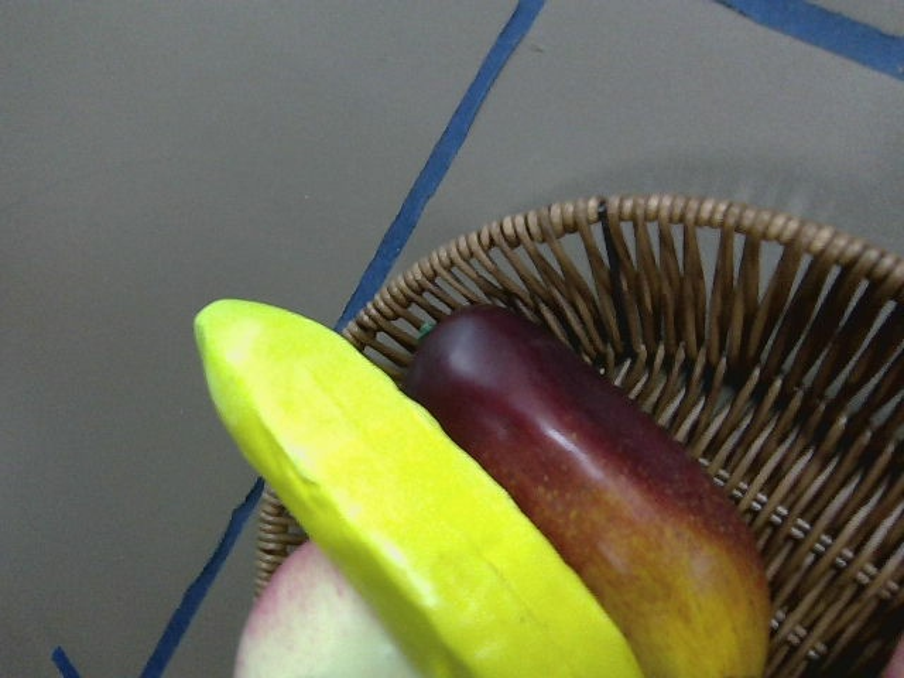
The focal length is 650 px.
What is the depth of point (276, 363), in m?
0.146
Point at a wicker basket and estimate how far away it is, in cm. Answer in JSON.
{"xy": [749, 324], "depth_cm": 17.2}
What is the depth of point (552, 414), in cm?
15.5
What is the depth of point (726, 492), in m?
0.182
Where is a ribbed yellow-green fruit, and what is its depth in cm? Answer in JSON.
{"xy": [472, 592], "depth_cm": 12.3}
